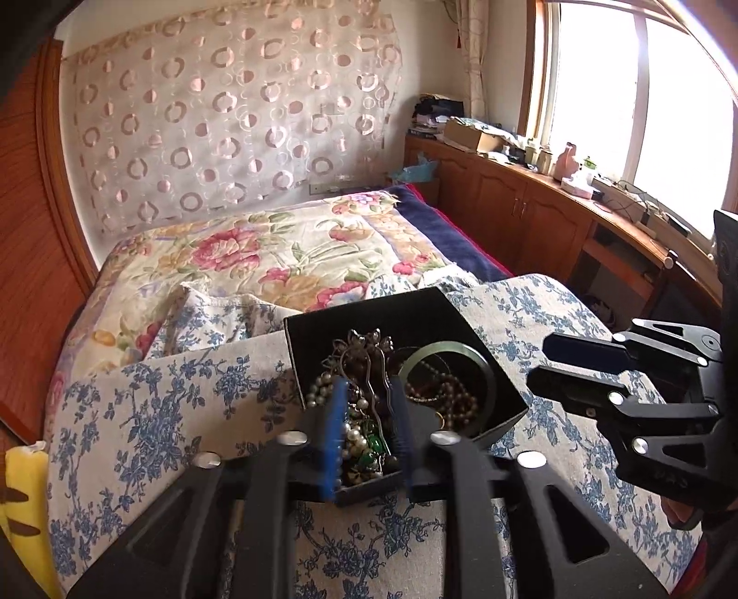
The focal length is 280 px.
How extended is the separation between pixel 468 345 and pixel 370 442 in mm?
99

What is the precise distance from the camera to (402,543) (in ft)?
0.446

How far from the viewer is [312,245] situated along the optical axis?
95.7cm

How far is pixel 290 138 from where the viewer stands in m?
1.568

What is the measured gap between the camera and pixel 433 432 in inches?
3.18

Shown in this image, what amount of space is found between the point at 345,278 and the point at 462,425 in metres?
0.662

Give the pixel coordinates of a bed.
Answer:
(258, 249)

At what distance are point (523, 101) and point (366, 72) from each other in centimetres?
105.7

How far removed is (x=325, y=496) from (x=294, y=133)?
199.6 centimetres

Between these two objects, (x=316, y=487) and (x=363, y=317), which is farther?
(x=363, y=317)

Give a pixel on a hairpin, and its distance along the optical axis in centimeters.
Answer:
(365, 343), 21.3 centimeters

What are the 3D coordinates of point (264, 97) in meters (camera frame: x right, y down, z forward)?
(-0.646, -1.348, 1.303)

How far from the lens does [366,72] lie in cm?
139.2

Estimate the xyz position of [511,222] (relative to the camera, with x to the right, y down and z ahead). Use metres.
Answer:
(0.754, -0.484, 1.311)

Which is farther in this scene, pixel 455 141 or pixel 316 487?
pixel 455 141

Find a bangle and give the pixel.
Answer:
(480, 364)

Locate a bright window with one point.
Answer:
(646, 101)

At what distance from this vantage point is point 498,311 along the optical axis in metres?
0.300

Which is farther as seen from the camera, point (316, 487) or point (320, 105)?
point (320, 105)

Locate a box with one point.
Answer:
[501,417]

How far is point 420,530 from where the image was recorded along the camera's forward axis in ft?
0.467

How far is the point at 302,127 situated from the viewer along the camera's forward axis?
1545 millimetres

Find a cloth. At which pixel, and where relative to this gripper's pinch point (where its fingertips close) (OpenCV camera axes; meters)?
(152,410), offset (-0.191, 0.051, 0.057)
